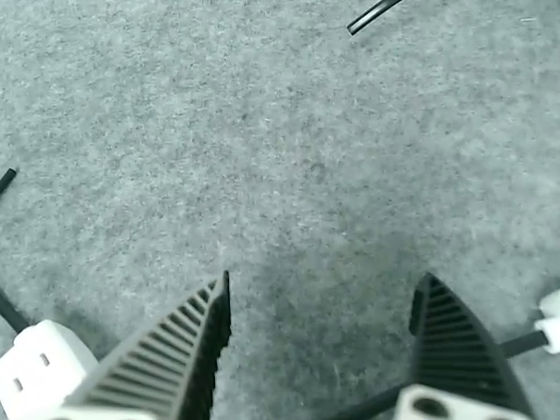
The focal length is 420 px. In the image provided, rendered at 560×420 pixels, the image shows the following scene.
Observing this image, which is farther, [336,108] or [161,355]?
[336,108]

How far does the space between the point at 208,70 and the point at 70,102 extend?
80 mm

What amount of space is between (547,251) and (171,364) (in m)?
0.161

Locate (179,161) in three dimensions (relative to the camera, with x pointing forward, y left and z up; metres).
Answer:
(0.212, 0.051, 0.025)

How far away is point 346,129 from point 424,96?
0.146 ft

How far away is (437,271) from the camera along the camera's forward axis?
177mm

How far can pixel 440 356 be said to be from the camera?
0.305 feet

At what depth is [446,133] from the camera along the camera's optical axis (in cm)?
20.6

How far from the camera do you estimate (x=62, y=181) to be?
0.213 meters

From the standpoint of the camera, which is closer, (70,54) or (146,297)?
(146,297)

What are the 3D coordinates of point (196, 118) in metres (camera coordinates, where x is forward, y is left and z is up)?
(0.225, 0.045, 0.049)

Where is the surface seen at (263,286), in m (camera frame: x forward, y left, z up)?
(0.180, 0.007, -0.033)

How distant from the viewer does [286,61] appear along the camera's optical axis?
23.8 cm

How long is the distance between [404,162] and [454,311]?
107 mm

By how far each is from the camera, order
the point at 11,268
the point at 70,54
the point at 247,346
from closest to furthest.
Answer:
the point at 247,346 < the point at 11,268 < the point at 70,54

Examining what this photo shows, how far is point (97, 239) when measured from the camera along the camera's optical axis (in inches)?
7.74

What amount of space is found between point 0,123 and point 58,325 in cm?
13.6

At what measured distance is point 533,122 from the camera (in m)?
0.205

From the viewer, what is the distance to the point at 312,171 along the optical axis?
204mm

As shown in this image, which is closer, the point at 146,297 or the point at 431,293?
the point at 431,293

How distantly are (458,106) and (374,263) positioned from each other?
0.096 metres

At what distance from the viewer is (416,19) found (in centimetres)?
24.2

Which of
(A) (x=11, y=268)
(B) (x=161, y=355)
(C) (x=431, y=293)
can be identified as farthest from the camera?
(A) (x=11, y=268)
